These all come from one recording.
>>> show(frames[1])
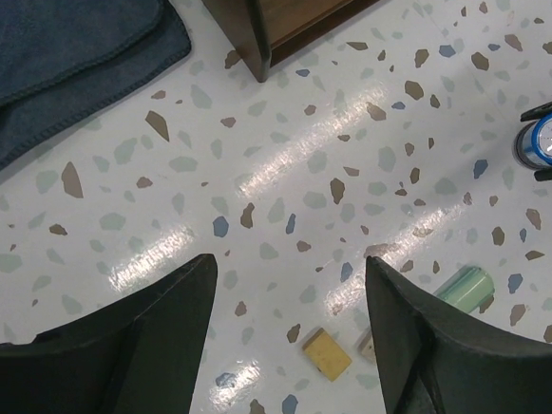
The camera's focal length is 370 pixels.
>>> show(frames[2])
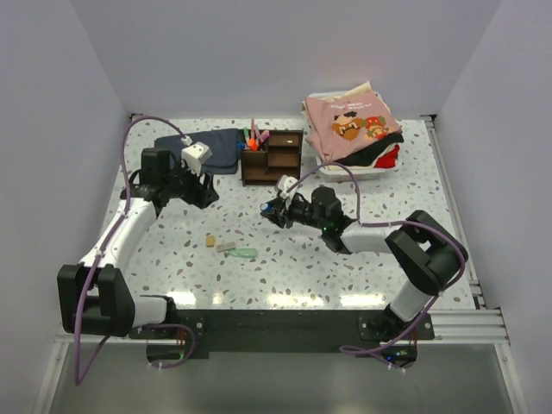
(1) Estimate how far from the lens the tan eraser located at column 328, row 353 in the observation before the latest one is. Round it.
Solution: approximately 27 cm
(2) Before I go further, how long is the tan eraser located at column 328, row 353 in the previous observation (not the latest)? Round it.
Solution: approximately 4 cm
